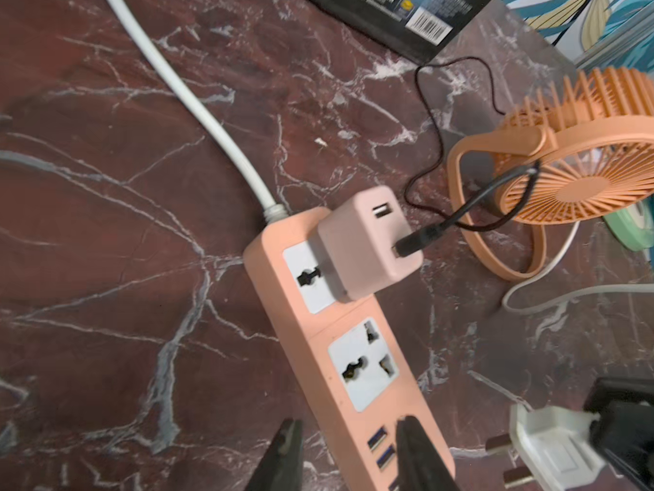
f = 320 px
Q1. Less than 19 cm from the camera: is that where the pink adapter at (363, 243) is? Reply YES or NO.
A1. YES

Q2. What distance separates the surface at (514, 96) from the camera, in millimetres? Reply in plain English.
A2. The range from the camera to the surface at (514, 96) is 453 mm.

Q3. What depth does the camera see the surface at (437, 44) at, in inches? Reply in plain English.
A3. The surface at (437, 44) lies at roughly 12.3 in from the camera.

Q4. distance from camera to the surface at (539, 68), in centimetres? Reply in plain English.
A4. In this image, the depth of the surface at (539, 68) is roughly 54.7 cm.

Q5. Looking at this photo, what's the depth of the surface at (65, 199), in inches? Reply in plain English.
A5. Relative to the camera, the surface at (65, 199) sits at a depth of 6.1 in.

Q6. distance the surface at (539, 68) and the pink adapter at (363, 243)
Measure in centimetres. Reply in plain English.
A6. The real-world distance between the surface at (539, 68) and the pink adapter at (363, 243) is approximately 61.6 cm.

